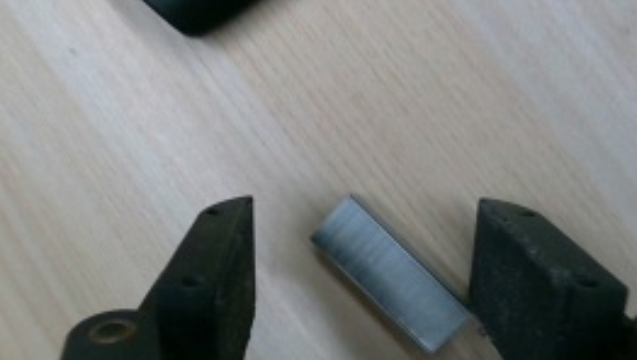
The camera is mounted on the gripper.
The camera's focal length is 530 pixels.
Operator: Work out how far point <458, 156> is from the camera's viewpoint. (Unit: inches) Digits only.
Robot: 4.4
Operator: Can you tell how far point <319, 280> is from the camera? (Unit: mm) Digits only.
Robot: 117
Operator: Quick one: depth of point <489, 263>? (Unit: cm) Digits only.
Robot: 8.7
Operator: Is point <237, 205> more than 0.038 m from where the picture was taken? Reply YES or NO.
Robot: YES.
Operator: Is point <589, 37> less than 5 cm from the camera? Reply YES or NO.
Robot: NO.
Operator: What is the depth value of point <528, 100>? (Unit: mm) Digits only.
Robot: 109
